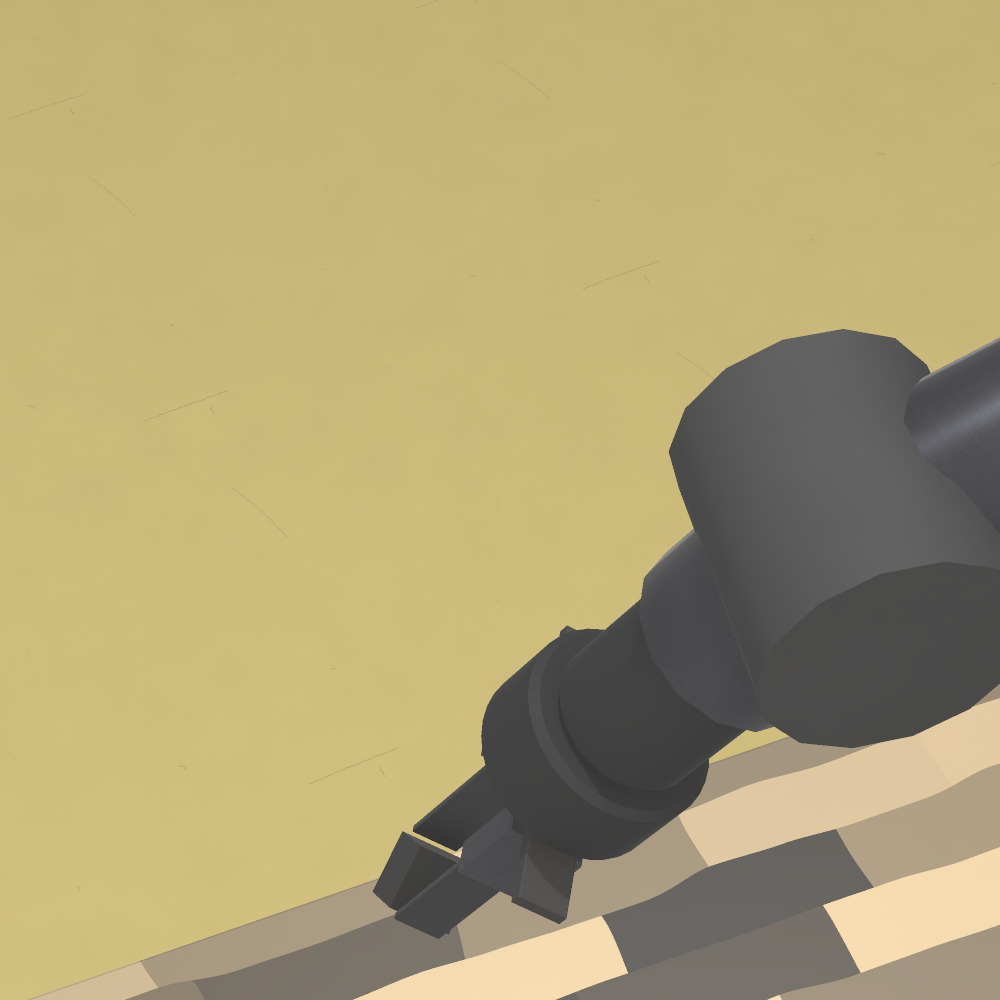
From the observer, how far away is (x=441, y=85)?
9.194ft

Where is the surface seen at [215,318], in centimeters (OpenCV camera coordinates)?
(-24.2, -15.5, 261.5)

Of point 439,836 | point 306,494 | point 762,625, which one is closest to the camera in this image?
point 762,625

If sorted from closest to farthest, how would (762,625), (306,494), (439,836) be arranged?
(762,625)
(439,836)
(306,494)

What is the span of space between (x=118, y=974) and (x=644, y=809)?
1.295 feet

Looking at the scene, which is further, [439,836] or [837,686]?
[439,836]

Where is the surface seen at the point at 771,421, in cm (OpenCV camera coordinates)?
(8.6, -2.5, 97.1)

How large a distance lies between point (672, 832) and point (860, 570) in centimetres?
51.8

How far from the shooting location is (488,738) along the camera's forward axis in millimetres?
1091

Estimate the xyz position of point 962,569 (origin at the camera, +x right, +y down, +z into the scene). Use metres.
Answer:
(0.140, 0.021, 0.933)

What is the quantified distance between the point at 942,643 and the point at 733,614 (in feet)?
0.216

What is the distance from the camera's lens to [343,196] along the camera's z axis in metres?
2.710

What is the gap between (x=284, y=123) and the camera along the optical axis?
2.771 metres

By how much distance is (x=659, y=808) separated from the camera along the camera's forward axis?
3.524 ft

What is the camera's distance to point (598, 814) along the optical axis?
1.066 meters

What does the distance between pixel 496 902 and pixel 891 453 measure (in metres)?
0.505

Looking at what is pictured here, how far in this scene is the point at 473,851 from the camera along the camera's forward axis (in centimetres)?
111.4

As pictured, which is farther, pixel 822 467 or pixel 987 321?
pixel 987 321

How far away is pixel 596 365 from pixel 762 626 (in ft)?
5.378

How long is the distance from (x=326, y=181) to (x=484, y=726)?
65.85 inches

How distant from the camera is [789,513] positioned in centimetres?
95.0

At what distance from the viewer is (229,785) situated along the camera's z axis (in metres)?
2.305
